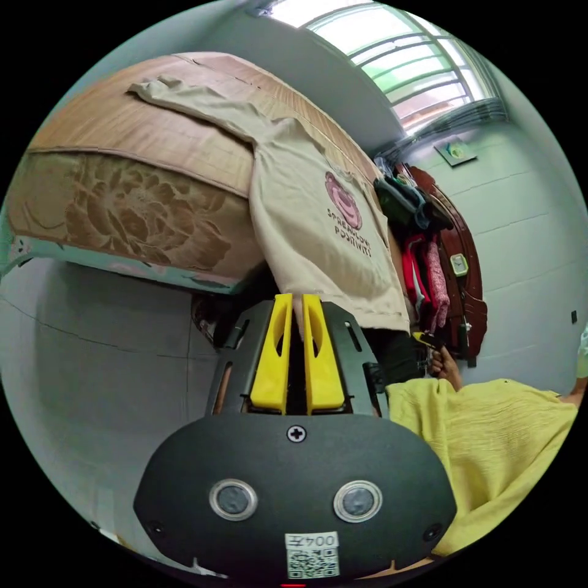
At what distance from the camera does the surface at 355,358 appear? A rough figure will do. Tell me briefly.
The surface at 355,358 lies at roughly 3 inches from the camera.
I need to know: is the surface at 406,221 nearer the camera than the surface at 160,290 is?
no
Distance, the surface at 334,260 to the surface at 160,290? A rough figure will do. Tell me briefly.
The surface at 160,290 lies at a distance from the surface at 334,260 of about 27 inches.
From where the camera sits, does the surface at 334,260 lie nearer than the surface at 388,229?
yes
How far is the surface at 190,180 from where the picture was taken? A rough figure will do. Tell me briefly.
From the viewpoint of this photo, the surface at 190,180 is 8 inches away.
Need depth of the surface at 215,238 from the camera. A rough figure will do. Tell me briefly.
The camera is separated from the surface at 215,238 by 11 inches.
